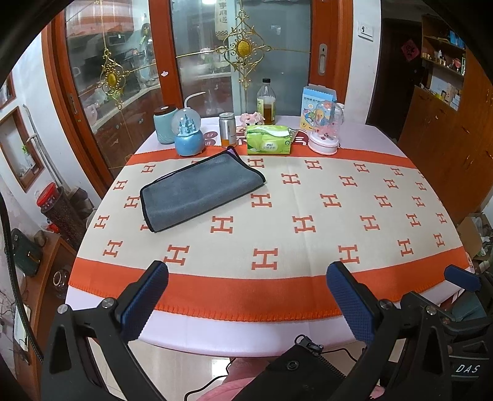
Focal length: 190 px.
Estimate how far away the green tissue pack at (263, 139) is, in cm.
56.2
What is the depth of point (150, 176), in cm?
53.1
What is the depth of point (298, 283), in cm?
30.9
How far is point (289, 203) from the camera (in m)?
0.436
